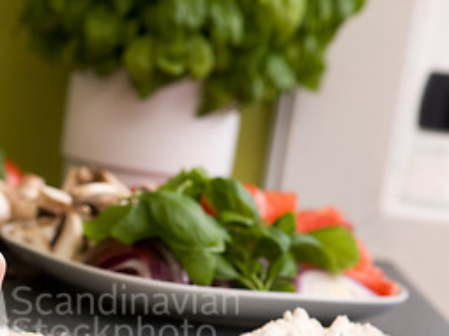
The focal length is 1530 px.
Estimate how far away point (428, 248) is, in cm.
168.5
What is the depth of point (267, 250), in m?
1.138
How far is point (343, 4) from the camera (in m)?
1.468
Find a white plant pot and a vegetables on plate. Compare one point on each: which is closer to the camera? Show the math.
White plant pot: at (145, 129), depth ≈ 153.1 cm
Vegetables on plate: at (204, 236), depth ≈ 109.1 cm
Compare the depths: 109.1 < 153.1
Closer to the camera: vegetables on plate
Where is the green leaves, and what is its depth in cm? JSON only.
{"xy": [223, 232], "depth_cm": 111.6}
